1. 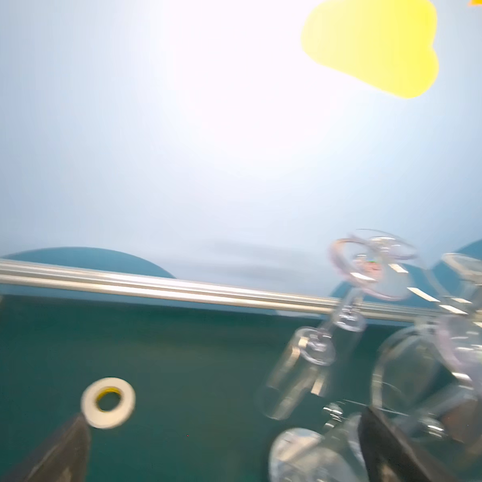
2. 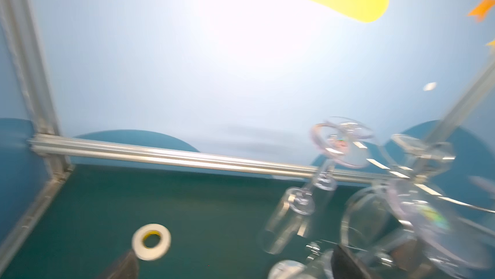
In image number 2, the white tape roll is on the left.
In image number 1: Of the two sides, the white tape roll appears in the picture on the left.
